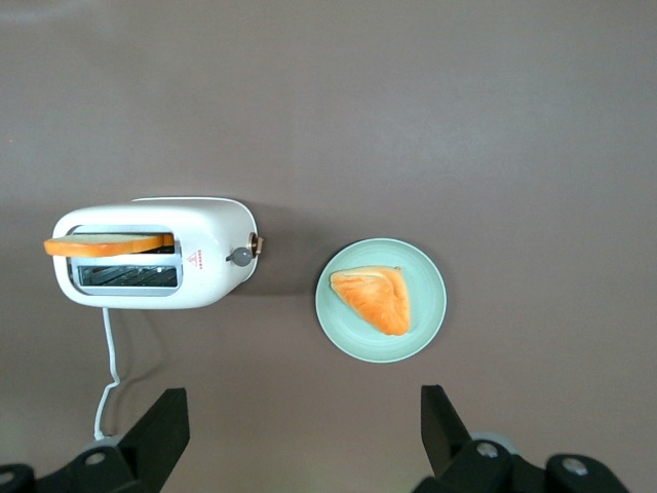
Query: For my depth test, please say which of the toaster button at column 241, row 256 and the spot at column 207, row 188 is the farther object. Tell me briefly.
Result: The spot at column 207, row 188, by depth.
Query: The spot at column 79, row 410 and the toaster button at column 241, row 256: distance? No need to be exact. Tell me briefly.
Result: roughly 19 inches
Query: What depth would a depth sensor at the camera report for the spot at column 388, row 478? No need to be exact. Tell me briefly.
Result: About 27 inches.
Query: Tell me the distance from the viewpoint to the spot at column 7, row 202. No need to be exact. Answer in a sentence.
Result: I'd estimate 26 inches.
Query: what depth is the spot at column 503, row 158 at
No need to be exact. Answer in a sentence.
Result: It's about 23 inches away.
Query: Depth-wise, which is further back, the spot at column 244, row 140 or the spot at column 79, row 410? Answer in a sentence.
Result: The farther one is the spot at column 79, row 410.
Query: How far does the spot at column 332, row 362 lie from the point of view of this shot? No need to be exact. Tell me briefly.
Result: Depth: 26 inches.
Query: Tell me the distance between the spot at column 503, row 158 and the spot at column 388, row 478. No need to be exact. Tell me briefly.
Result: Just about 22 inches.
